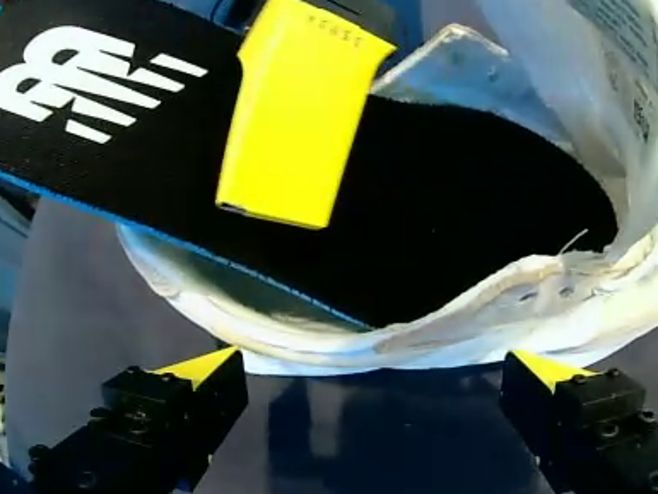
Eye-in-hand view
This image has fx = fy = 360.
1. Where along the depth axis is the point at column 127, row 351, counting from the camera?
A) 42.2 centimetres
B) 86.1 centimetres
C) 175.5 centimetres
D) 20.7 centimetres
D)
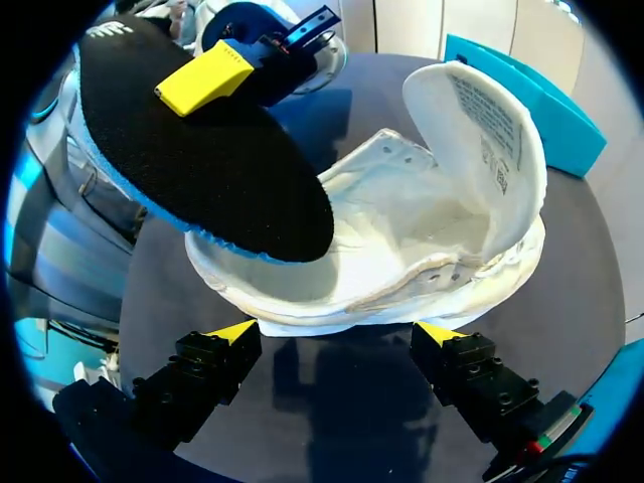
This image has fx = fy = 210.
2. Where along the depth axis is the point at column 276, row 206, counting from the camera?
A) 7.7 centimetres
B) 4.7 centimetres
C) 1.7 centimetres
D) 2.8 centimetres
A)
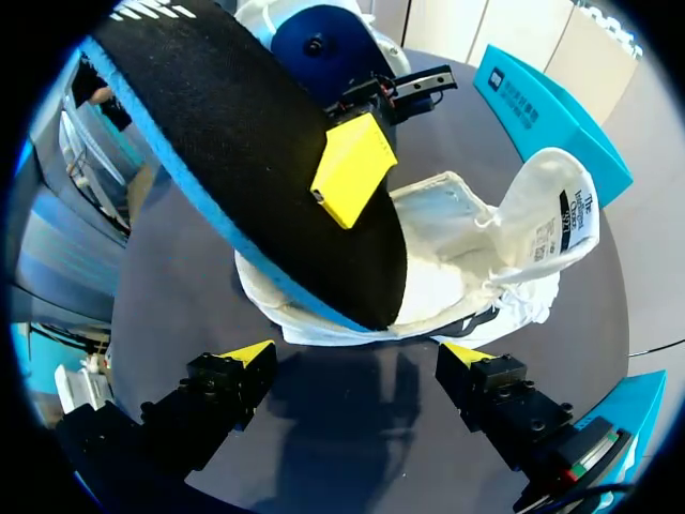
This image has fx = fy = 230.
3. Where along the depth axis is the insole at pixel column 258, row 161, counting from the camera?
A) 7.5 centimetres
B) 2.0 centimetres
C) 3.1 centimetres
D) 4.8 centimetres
D)
